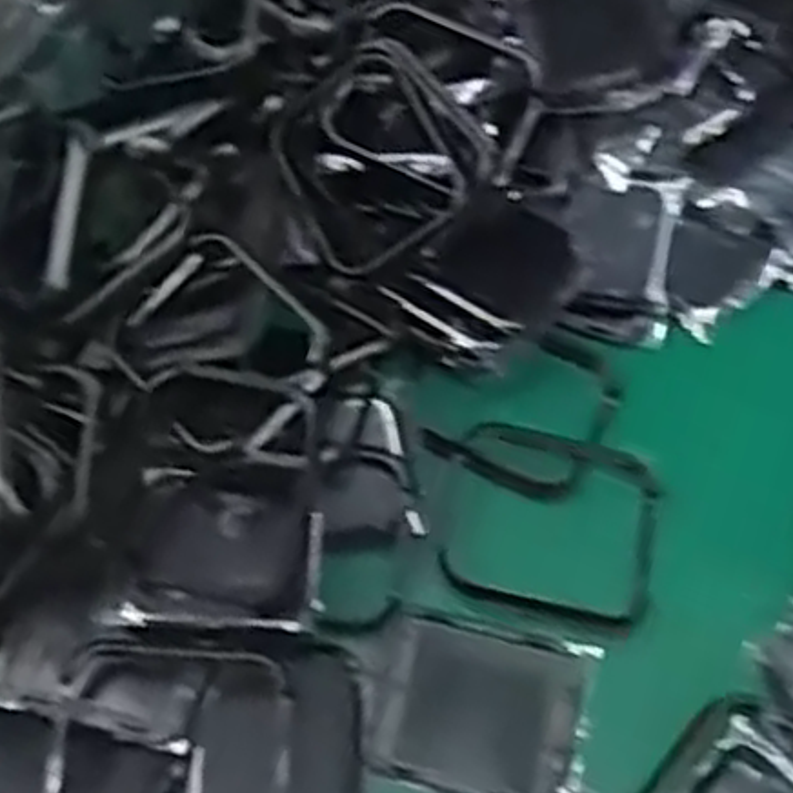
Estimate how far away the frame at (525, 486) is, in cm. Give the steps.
Edge pixels: (439, 548), (654, 548)
Actual span ≈ 4.5 cm
Apparent span = 654 - 439 = 215 px
Focal length ≈ 1230 px
Depth = focal length · actual span / apparent span = 1230 · 4.5 / 215 = 25.7 cm
